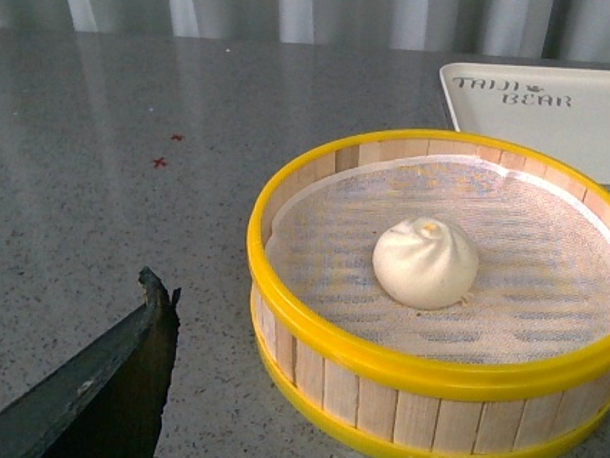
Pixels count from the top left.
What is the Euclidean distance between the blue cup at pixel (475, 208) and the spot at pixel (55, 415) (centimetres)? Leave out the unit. blue cup not found
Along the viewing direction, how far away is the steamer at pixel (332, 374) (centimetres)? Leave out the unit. 24.8
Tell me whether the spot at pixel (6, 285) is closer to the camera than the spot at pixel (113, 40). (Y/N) Y
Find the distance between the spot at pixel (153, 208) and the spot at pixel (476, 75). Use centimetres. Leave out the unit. 43.0
